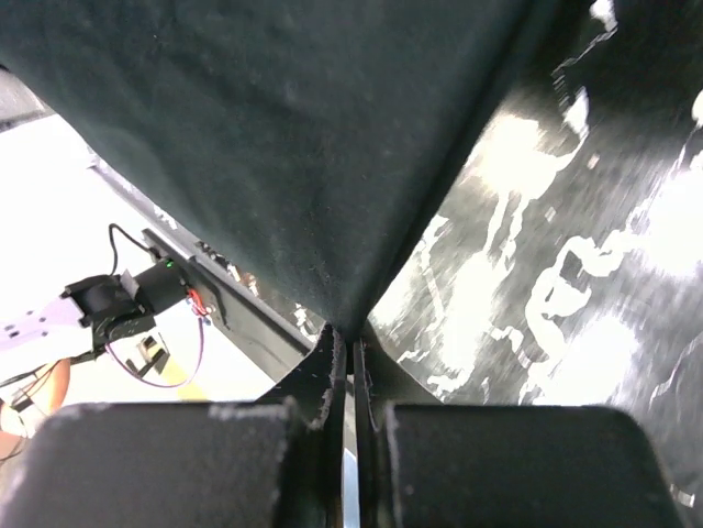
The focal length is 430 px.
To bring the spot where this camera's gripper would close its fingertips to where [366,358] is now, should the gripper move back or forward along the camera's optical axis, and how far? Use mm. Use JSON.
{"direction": "back", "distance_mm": 46}

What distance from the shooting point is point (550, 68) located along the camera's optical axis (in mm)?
157

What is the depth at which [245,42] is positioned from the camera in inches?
7.23

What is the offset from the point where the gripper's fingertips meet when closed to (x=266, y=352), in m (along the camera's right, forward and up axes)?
(-0.111, 0.391, -0.086)

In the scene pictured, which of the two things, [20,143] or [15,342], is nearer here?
[15,342]

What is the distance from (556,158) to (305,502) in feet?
0.554

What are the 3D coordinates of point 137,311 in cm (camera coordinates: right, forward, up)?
(-28.4, 55.6, -5.6)

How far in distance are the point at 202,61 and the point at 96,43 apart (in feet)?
0.211

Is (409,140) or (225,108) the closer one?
(409,140)

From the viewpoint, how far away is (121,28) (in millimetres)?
208

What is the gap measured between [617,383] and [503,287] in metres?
0.070

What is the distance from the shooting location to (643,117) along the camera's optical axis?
0.475 ft

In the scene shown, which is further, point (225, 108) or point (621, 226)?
point (225, 108)

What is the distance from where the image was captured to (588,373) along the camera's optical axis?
21.5cm

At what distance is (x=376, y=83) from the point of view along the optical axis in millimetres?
155

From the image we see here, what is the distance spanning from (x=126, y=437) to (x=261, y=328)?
49.6 centimetres

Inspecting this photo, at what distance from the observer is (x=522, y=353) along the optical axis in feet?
0.790

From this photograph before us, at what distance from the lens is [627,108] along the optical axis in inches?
5.77

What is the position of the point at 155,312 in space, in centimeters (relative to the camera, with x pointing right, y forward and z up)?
(-27.1, 57.8, -6.0)

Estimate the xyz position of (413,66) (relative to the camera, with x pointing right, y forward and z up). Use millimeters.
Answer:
(20, 148, 70)

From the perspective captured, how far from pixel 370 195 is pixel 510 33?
0.072 metres

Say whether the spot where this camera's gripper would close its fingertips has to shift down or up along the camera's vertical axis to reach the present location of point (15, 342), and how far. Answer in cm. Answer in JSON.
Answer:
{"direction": "down", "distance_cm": 6.1}

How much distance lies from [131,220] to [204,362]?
0.312 meters

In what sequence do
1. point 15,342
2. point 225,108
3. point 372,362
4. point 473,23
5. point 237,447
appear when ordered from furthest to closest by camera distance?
1. point 15,342
2. point 225,108
3. point 473,23
4. point 372,362
5. point 237,447

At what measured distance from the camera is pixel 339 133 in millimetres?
164

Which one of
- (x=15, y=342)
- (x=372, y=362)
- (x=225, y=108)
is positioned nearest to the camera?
(x=372, y=362)

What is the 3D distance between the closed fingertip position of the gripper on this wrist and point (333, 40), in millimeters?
106
